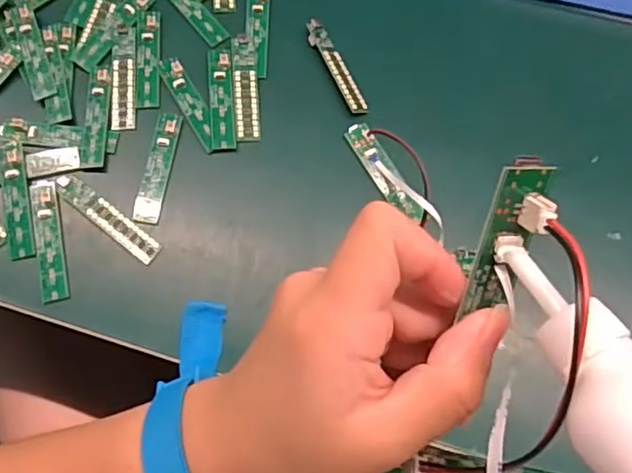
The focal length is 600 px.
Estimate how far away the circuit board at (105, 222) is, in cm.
41.1
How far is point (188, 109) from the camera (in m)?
0.440
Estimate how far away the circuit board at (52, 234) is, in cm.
40.6
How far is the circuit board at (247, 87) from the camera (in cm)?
44.8
